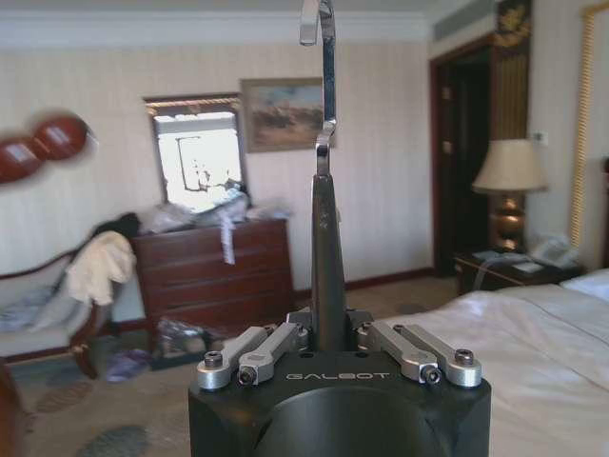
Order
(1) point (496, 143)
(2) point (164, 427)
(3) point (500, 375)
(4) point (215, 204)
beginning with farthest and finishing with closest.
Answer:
(4) point (215, 204)
(1) point (496, 143)
(2) point (164, 427)
(3) point (500, 375)

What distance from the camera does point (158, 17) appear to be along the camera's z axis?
291.9cm

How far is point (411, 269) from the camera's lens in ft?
12.812

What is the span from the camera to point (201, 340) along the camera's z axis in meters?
2.830

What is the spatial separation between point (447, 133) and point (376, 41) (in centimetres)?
108.5

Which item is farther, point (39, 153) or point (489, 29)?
point (489, 29)

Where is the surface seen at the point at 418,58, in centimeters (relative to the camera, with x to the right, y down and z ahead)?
(105.1, -164.7, 351.3)

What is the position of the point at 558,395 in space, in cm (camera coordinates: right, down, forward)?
(73.2, 47.3, 108.3)

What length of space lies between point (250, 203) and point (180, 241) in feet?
2.334

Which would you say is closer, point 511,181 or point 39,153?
point 39,153

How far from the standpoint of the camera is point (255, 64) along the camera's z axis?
10.379 ft

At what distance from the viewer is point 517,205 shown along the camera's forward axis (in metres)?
2.476

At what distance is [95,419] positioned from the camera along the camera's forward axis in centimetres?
212.9

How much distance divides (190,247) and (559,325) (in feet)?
7.617

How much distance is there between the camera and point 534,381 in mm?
1154

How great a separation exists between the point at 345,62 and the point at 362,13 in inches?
17.40

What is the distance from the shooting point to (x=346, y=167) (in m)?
3.530

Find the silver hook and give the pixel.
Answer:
(325, 71)
